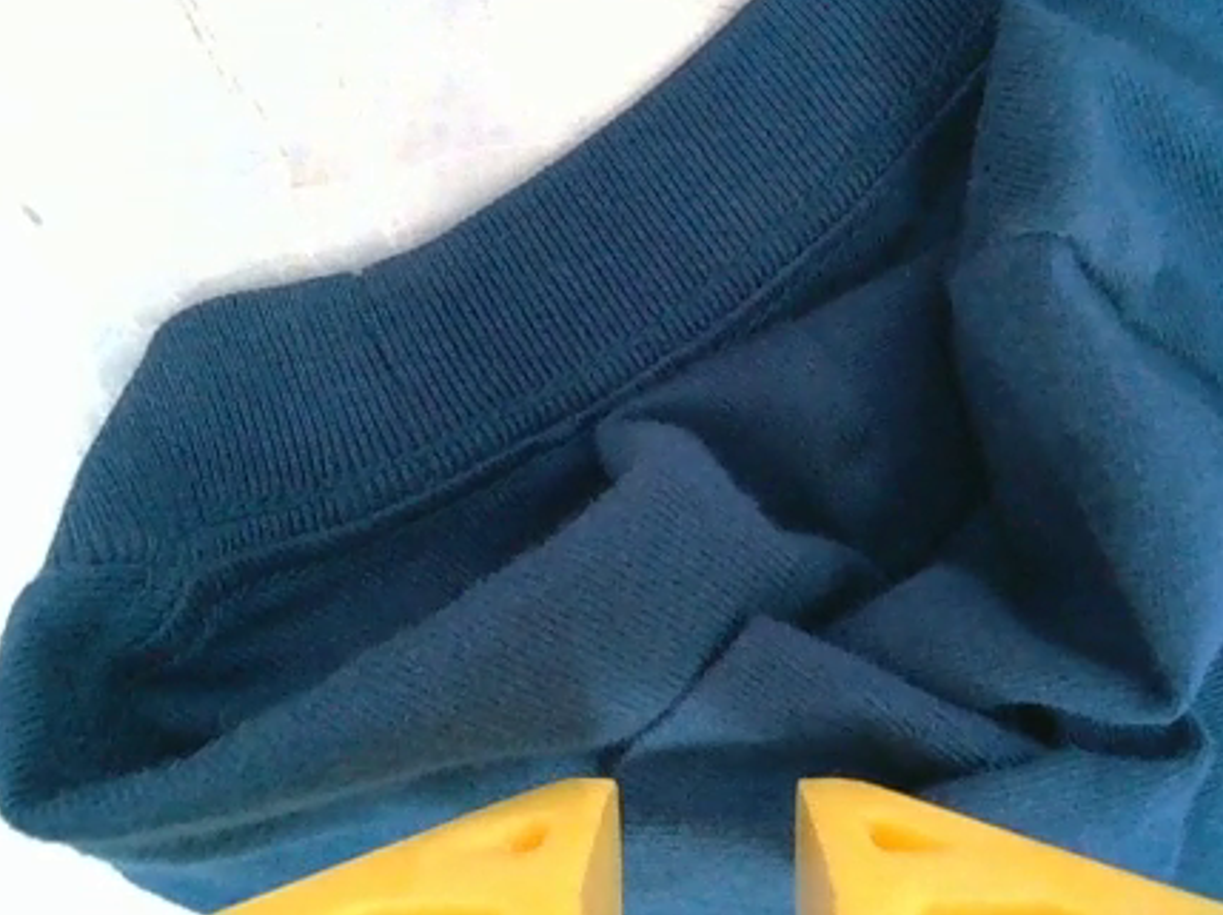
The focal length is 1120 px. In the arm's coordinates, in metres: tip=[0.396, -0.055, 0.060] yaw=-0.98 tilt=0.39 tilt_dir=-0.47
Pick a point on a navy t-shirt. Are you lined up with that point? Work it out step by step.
Navy t-shirt: at (1041, 400)
Going straight down, the gripper lands at: (682, 795)
Gap right in the image: about 0.038 m
Gap up in the image: about 0.031 m
Image right, in the arm's axes = (cos(yaw), sin(yaw)) = (cos(-0.98), sin(-0.98)) = (0.557, -0.830)
Image up, in the arm's axes = (-sin(yaw), cos(yaw)) = (0.830, 0.557)
Move = gap right * image right + gap up * image up = 0.038 * (0.557, -0.830) + 0.031 * (0.830, 0.557) = (0.047, -0.014) m
Target = tip + move = (0.396, -0.055) + (0.047, -0.014) = (0.443, -0.069) m
Length of the move = sqrt(0.047^2 + (-0.014)^2) = 0.049 m
Lined up (within 0.02 m)? 0.049 >= 0.02, so no
